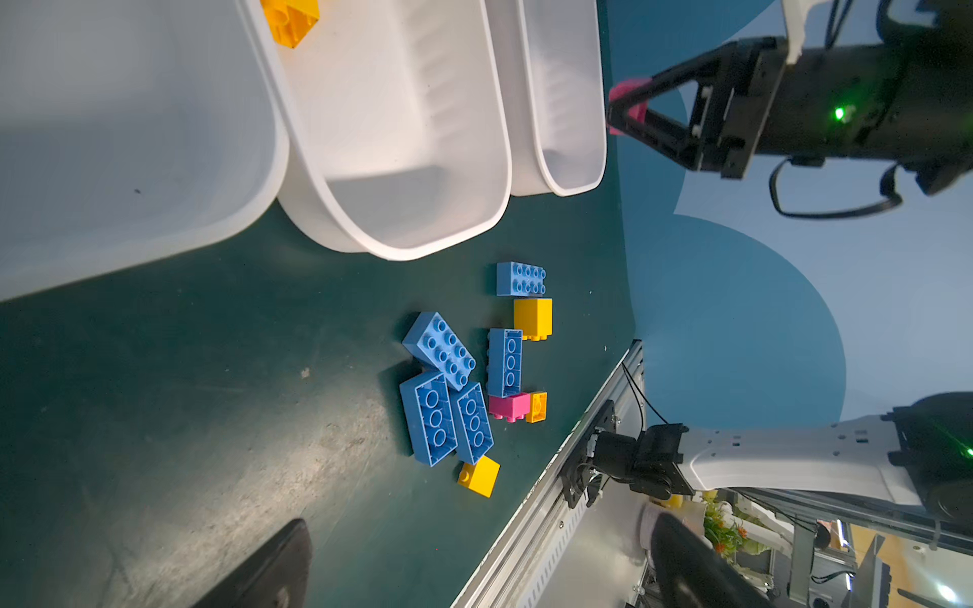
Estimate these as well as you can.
How far should the jaws open to grab the blue lego at pixel (434,345)? Roughly is fine. Spell it out. Answer: Three centimetres
Next, the distance between the yellow brick at pixel (478,476) and the pink lego at pixel (511,408). Roughly is fine. Spell it out. Answer: Seven centimetres
Guess how far the long blue brick at pixel (471,421) is from the lens. Roughly is fine. Spell it out. Answer: Thirty centimetres
Could you work out the distance between the long blue brick at pixel (471,421) and the blue lego at pixel (434,345)? Roughly is fine. Spell it out. Answer: Eight centimetres
